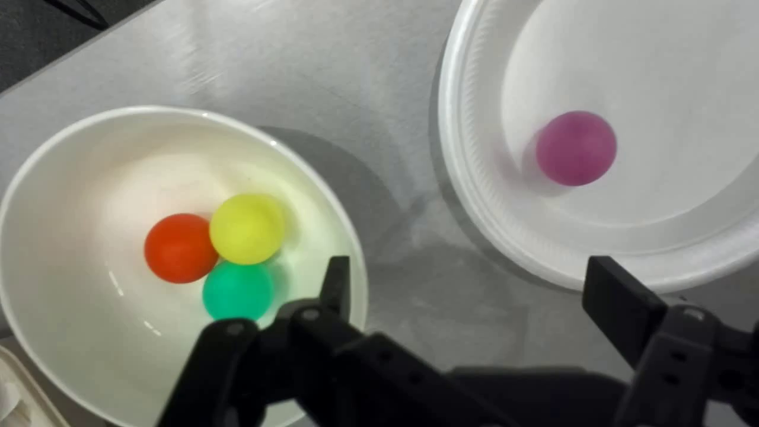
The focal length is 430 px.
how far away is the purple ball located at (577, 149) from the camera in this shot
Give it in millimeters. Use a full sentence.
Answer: From where the picture was taken, the purple ball located at (577, 149) is about 225 millimeters away.
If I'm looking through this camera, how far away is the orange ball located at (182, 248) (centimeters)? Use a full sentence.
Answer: The orange ball located at (182, 248) sits 24.2 centimeters from the camera.
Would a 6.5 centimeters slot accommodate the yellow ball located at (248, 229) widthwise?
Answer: Yep.
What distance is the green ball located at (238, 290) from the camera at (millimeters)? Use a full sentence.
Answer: In camera coordinates, the green ball located at (238, 290) has a depth of 246 millimeters.
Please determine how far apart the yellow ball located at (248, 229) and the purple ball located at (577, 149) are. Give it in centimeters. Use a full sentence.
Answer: In the real scene, the yellow ball located at (248, 229) and the purple ball located at (577, 149) are separated by 17.9 centimeters, point to point.
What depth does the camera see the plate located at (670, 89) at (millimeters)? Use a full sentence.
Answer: Relative to the camera, the plate located at (670, 89) sits at a depth of 243 millimeters.
